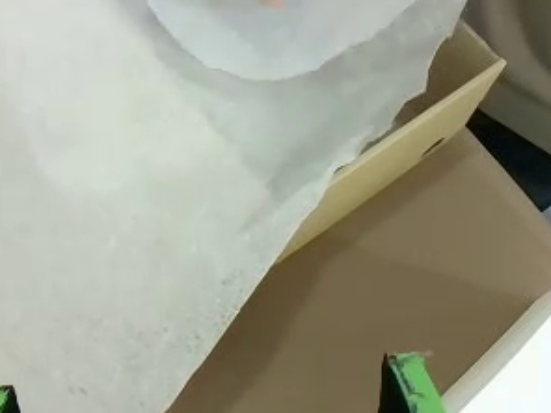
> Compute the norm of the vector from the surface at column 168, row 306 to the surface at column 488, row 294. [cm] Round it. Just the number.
26
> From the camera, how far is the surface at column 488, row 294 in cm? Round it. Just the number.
51
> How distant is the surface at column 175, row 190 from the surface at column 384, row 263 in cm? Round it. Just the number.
19
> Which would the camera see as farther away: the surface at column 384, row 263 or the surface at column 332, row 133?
surface at column 384, row 263
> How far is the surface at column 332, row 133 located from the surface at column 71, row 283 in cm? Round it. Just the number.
18
